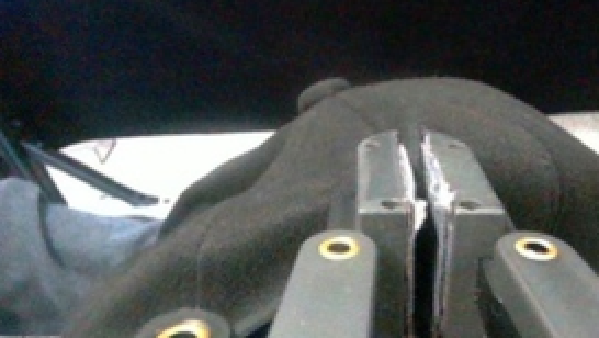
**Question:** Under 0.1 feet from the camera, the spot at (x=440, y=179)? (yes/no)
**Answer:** no

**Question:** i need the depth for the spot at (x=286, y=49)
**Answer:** approximately 4.5 feet

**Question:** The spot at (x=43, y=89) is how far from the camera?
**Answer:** approximately 5.0 feet

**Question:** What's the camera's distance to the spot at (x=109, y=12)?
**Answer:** approximately 4.4 feet

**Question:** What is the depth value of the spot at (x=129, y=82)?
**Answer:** approximately 4.9 feet

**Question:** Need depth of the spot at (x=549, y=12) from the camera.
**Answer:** approximately 4.0 feet

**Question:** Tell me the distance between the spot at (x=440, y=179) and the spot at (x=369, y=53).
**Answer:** approximately 4.4 feet

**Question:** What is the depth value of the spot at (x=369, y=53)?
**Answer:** approximately 4.5 feet

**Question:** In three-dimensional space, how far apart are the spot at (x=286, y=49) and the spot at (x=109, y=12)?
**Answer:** approximately 1.6 feet

